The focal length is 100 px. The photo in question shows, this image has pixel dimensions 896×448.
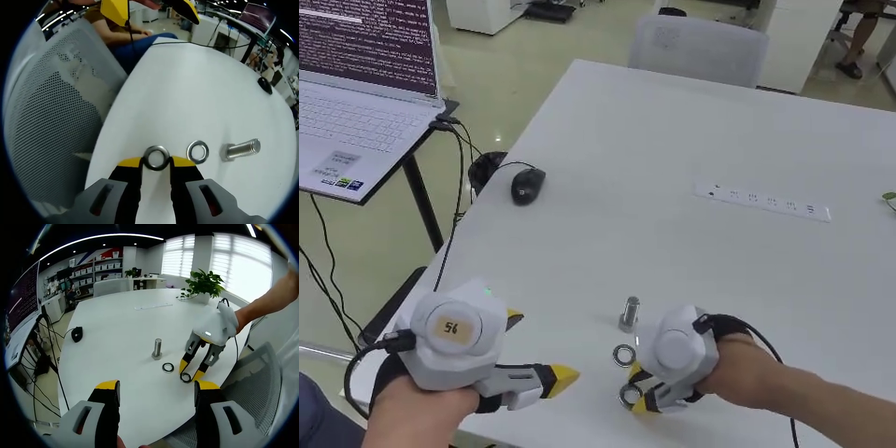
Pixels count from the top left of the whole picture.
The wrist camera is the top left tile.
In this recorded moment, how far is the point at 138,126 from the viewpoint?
14.8 cm

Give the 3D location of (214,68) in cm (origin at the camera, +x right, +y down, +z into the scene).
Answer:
(16.6, -12.3, 20.8)

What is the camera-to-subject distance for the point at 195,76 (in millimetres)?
192

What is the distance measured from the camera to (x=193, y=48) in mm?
254

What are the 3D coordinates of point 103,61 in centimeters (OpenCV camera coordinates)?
(-9.3, -9.9, 15.0)

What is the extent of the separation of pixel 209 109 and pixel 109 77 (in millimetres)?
201

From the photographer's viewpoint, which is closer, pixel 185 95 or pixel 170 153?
pixel 170 153

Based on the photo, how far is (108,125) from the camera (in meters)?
0.151

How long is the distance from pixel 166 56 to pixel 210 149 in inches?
9.18

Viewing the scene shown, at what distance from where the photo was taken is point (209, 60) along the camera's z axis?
8.82 inches

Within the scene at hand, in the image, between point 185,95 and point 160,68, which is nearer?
point 185,95

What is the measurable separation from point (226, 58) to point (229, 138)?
0.295 metres

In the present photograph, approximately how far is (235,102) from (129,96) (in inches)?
8.78

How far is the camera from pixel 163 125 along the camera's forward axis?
147mm

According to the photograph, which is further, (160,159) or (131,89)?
(131,89)

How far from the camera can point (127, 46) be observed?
1.578 ft

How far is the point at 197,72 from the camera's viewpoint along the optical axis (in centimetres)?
19.7
